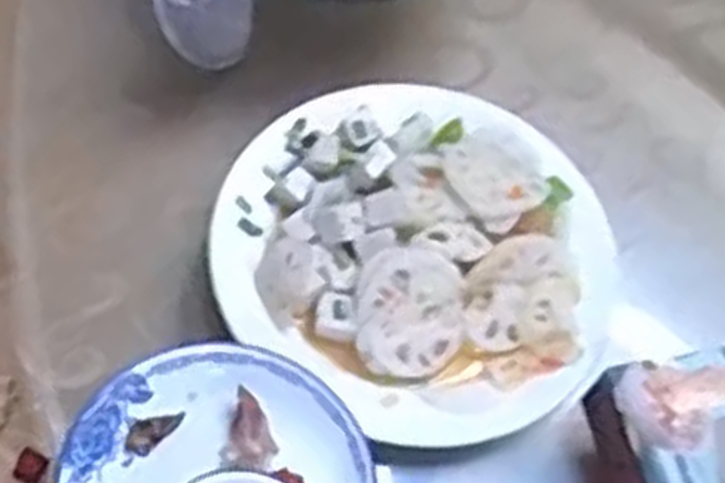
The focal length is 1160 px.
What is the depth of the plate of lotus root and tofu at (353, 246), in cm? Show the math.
Edge pixels: (206, 271), (621, 273)
Real size: about 22.8 cm
Apparent size = sqrt((621 - 206)^2 + (273 - 271)^2) = 415 px
Distance from the camera = focal length * real size / apparent size = 1160 * 22.8 / 415 = 63.7 cm
